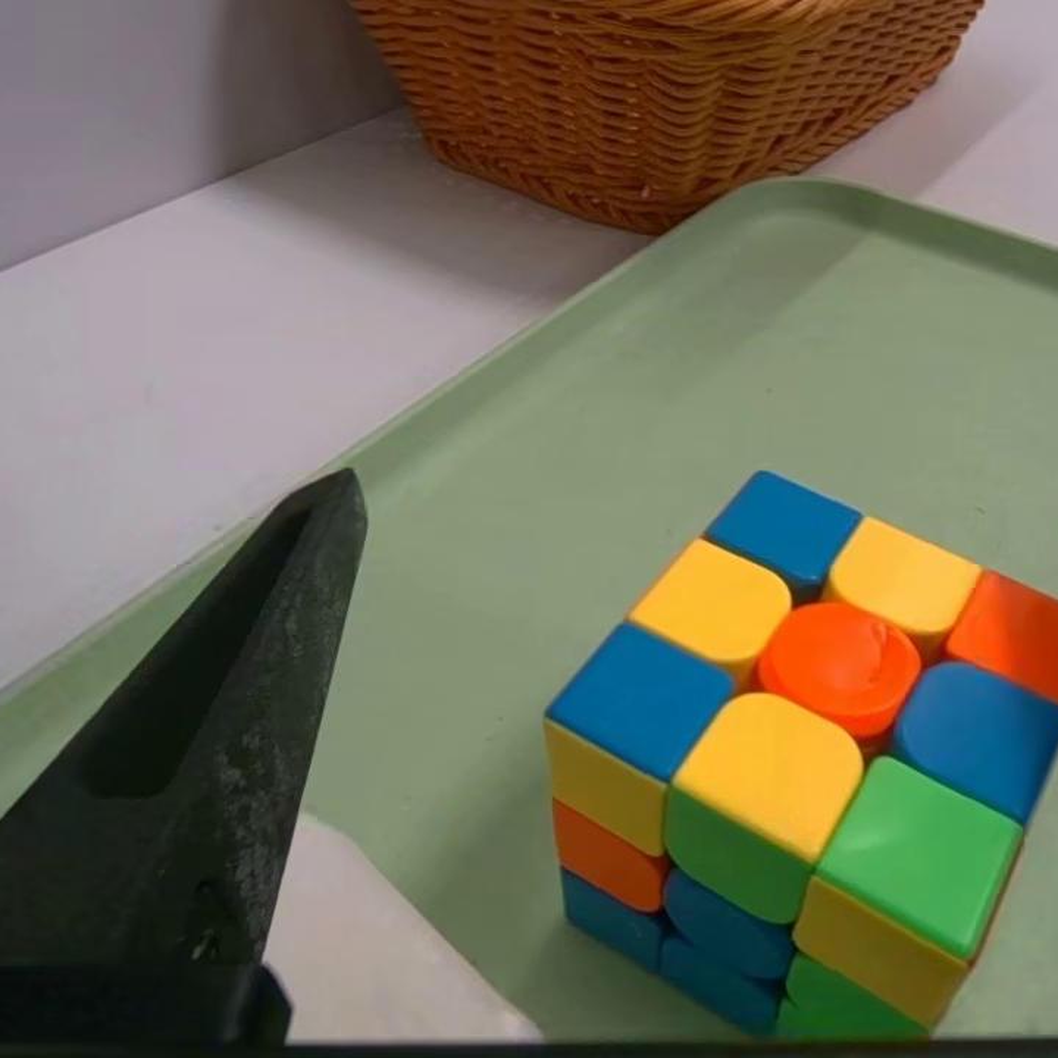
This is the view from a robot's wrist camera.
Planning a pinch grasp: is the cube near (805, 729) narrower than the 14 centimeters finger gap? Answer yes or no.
Yes

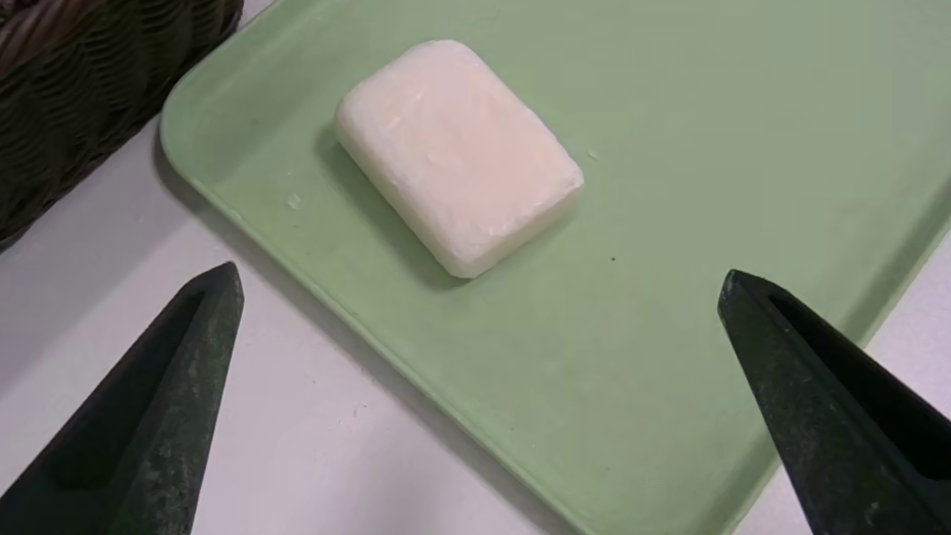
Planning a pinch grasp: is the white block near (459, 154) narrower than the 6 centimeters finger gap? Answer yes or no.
No

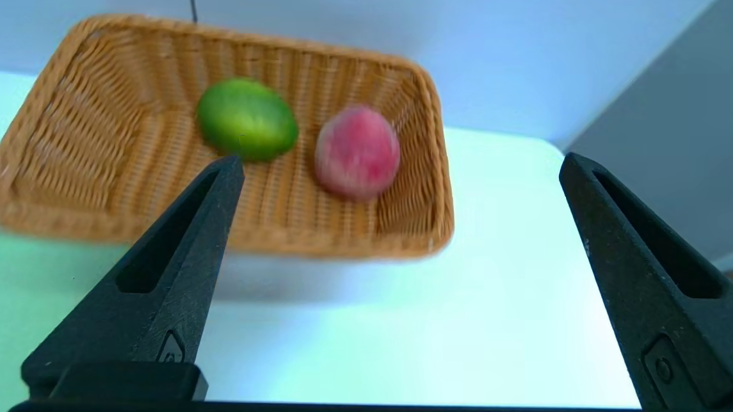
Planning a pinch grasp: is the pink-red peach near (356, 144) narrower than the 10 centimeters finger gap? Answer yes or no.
Yes

